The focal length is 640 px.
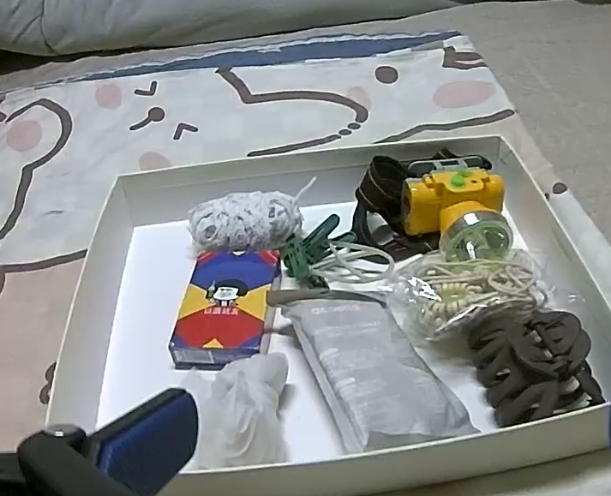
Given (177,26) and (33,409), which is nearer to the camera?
(33,409)

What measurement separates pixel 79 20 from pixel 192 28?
0.534ft

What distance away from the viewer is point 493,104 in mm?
580

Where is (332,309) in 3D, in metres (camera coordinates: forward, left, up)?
(0.389, -0.016, -0.038)

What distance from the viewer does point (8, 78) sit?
0.829 m

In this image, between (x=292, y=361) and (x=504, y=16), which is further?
(x=504, y=16)

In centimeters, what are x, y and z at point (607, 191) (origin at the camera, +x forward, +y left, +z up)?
(50.7, -25.9, 4.9)

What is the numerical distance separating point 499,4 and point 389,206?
0.539 m

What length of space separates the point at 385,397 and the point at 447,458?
54mm

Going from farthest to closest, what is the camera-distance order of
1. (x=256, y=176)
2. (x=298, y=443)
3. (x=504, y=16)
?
(x=504, y=16) → (x=256, y=176) → (x=298, y=443)

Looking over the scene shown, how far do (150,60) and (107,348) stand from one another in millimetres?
507

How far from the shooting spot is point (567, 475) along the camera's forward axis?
30.2cm

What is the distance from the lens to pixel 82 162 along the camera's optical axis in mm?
595

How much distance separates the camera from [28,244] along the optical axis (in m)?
0.515

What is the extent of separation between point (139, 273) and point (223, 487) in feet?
0.713

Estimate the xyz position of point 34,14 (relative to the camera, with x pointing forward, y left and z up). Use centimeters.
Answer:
(78.8, 38.6, 31.6)

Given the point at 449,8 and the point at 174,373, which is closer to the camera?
the point at 174,373

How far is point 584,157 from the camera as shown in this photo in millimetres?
548

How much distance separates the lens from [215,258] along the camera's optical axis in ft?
1.457

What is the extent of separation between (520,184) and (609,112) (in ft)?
0.773

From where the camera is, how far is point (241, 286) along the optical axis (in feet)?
1.373

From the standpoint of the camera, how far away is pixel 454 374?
0.368 metres

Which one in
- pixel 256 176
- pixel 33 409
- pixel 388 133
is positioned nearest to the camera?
pixel 33 409
